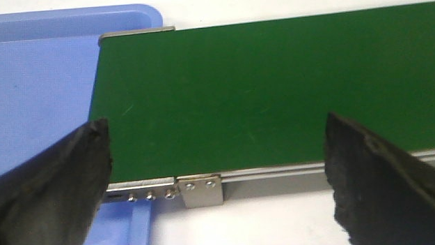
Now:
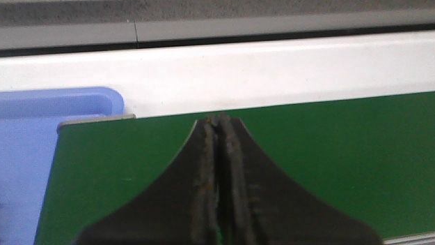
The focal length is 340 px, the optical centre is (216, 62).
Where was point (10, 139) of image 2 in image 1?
[55, 57]
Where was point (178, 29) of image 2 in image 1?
out of view
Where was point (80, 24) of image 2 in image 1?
out of view
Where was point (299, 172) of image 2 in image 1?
[352, 79]
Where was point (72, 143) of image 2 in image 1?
[114, 53]
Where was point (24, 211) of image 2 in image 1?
[75, 120]
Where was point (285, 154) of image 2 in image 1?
[337, 62]
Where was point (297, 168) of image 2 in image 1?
[350, 75]
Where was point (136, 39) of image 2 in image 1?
out of view
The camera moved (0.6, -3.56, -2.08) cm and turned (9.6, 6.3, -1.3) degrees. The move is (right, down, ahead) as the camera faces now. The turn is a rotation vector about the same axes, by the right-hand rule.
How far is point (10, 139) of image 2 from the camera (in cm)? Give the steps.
In image 1: (55, 57)
Lens distortion: small
With the camera's turn undone = (55, 57) rotated by (-9.6, -6.3, 1.3) degrees = (4, 112)
Parallax in y = 112 - 139 = -27 px
Pixels from centre = 112 - 62 = 50 px
Depth = (focal length · move down - pixels from centre · move ahead) / parallax = (340 · (-3.56) - 50 · (-2.08)) / (-27) = (-1210.4 - (-104)) / (-27) = -1106.4 / (-27) = 41.0 cm
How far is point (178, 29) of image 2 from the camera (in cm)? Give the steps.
In image 1: out of view, so can't triangulate
Estimated depth ≈ 53.0 cm
